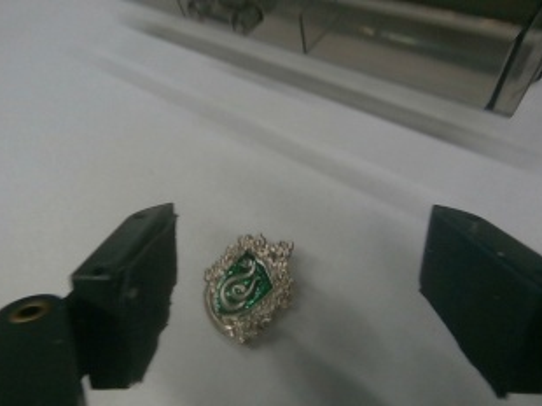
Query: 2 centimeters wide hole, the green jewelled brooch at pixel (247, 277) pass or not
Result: nope
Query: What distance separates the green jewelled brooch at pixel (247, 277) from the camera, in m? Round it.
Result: About 0.13 meters.
